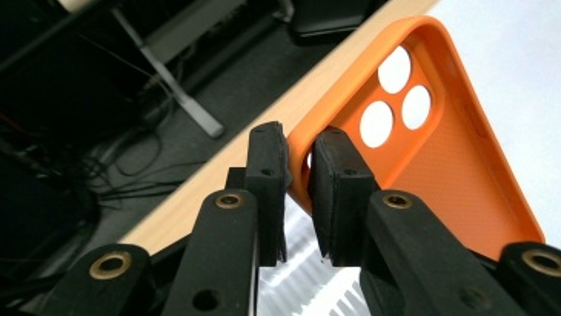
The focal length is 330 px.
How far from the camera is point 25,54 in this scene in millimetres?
768

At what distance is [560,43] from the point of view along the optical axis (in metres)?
0.36

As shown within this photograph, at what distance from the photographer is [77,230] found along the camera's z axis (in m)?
1.44

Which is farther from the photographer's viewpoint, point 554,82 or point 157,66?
point 157,66

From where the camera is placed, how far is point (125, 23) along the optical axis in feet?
4.47

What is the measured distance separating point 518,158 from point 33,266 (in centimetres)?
166.8

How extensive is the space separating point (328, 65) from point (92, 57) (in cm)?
142.9

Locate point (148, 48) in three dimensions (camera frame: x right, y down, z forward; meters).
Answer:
(-0.593, -0.493, 1.475)

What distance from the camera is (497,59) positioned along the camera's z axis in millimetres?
374

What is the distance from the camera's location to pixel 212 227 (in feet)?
0.22

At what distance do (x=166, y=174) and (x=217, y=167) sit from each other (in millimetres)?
1119

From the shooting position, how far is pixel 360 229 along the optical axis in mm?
80

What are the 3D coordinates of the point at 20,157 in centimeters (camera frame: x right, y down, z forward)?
(-117.2, -0.3, 147.1)

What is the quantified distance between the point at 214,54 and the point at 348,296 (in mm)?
1879

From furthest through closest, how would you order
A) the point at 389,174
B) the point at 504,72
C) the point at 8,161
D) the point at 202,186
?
1. the point at 8,161
2. the point at 202,186
3. the point at 504,72
4. the point at 389,174

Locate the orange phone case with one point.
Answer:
(441, 154)

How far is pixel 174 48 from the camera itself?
1.56 m

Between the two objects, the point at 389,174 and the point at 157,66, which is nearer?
the point at 389,174
